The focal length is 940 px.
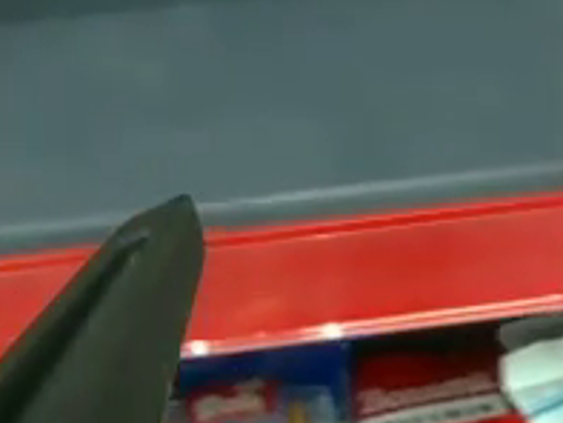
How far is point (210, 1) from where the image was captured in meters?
0.43

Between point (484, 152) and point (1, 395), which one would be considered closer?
point (1, 395)

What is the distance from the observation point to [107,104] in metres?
0.38

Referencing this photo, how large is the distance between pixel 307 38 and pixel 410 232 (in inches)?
4.98

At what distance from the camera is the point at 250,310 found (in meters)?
0.31

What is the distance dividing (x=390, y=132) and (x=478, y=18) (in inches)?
3.42

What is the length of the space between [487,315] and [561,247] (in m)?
0.03

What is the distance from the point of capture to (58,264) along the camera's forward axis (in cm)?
31.4

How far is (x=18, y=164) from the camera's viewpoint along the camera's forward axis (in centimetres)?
35.7

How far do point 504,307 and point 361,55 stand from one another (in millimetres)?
125

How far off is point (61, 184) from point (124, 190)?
23 millimetres

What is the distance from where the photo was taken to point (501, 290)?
307mm

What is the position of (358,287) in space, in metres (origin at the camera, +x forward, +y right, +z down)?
(0.310, 0.026, 0.025)

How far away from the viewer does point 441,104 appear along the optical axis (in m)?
0.35

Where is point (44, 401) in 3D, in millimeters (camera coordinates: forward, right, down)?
(98, -22, 19)

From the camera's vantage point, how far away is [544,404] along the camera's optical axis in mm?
662

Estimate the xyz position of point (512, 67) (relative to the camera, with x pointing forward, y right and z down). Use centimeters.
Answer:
(35.8, 8.9, -5.6)

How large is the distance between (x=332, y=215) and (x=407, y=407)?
1.451 feet

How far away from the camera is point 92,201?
332mm
